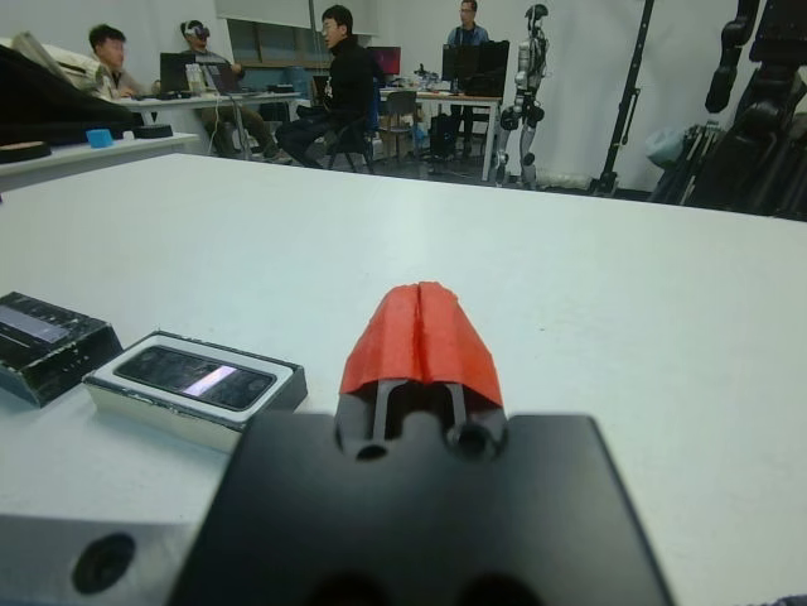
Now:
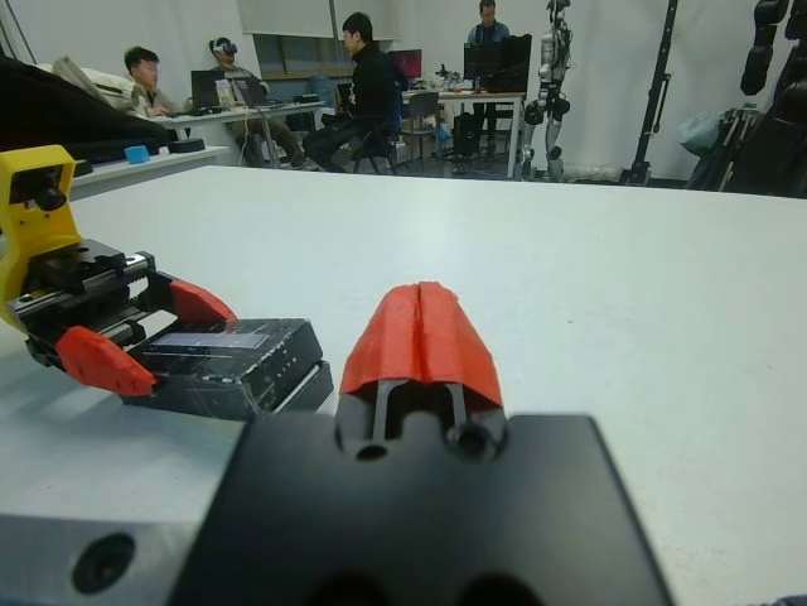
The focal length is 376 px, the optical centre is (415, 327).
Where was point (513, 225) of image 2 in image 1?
[490, 230]
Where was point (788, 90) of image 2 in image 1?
[750, 110]
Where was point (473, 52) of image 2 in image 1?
[452, 54]
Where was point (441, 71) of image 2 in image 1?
[420, 70]
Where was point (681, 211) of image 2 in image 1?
[647, 223]
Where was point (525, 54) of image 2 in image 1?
[502, 60]
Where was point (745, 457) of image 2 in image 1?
[703, 460]
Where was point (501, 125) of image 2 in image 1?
[477, 128]
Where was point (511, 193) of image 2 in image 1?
[487, 199]
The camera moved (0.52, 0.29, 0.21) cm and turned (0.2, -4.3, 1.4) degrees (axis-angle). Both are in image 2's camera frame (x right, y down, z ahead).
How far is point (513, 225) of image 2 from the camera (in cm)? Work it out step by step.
In image 1: (490, 230)
Lens distortion: small
Without the rotation = (490, 230) rotated by (-0.2, 4.3, -1.4) degrees = (517, 228)
Parallax in x = 517 - 513 = 4 px, too small to triangulate
Depth by eye ~ 45.3 cm
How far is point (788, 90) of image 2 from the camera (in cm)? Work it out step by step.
In image 1: (750, 110)
Lens distortion: too large to triangulate
Depth by eye ~ 130.9 cm
